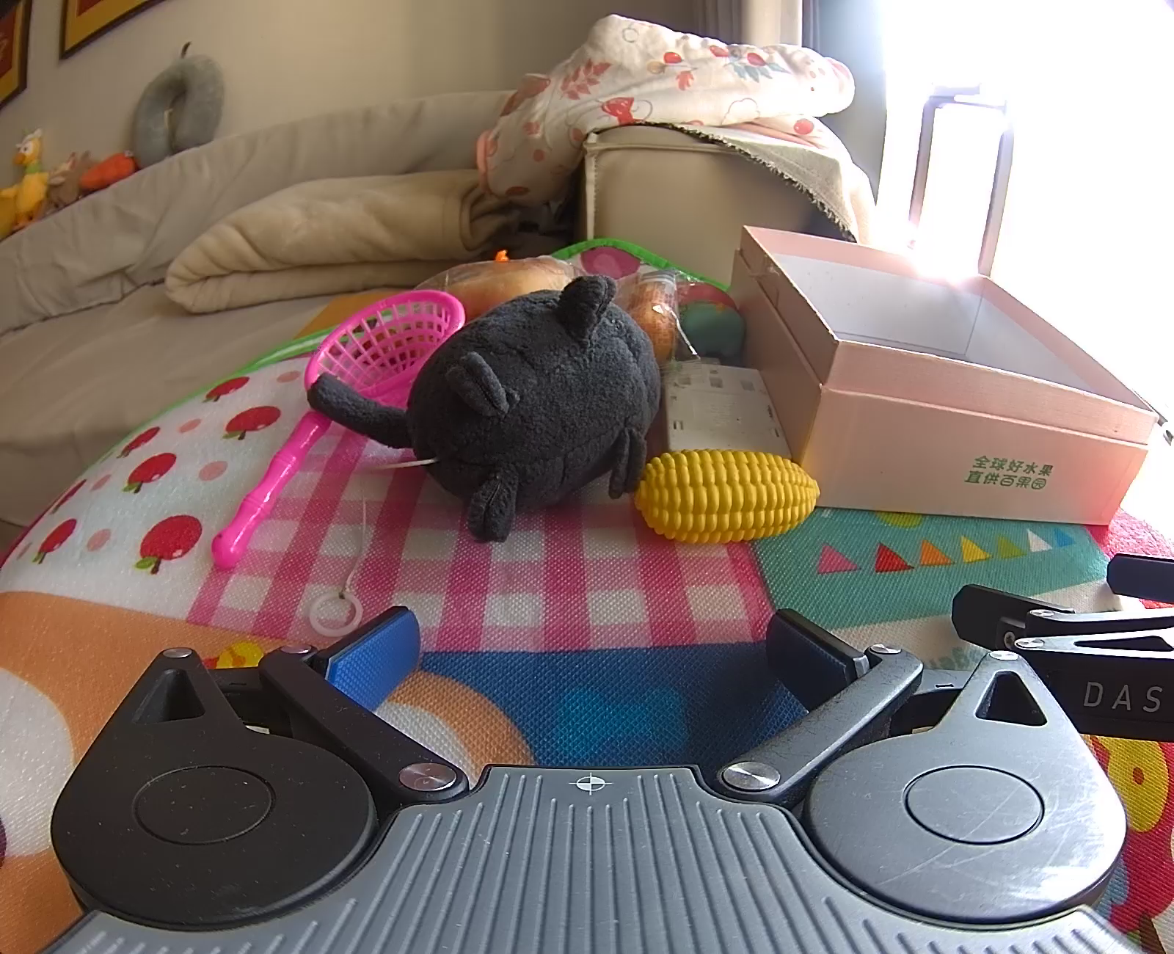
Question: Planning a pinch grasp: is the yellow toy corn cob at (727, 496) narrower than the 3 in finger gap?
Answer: Yes.

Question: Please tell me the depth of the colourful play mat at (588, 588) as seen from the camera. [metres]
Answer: 0.167 m.

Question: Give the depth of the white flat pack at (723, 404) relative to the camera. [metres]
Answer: 0.223 m.

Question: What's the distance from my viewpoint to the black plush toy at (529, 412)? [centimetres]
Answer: 15.7 cm.

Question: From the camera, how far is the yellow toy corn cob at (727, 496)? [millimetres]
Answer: 168 mm.

